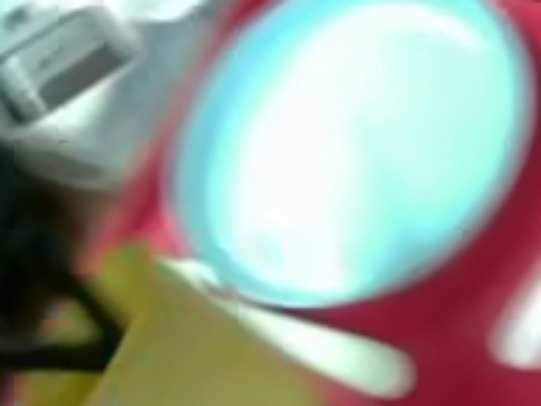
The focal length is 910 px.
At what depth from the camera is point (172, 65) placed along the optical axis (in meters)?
0.53

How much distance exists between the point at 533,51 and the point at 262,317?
0.18m

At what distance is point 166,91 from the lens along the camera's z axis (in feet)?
1.72

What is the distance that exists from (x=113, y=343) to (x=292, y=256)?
0.462 feet

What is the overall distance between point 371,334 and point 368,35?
0.16 meters

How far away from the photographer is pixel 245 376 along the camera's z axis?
332 mm

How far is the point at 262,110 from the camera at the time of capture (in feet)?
1.58

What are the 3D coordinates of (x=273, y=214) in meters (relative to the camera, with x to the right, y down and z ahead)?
(0.002, 0.005, 0.449)

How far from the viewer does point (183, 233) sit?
45.5 cm

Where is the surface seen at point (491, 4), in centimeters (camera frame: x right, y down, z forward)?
(10.9, -9.8, 44.0)

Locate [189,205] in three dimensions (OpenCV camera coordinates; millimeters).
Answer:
(-40, 1, 464)

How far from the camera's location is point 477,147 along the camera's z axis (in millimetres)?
406

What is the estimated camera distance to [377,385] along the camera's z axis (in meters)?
0.38

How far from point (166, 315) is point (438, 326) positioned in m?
0.13

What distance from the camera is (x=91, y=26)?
310mm

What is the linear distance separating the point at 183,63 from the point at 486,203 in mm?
215

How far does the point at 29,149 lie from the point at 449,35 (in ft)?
0.80

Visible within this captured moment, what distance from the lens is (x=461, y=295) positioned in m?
0.38
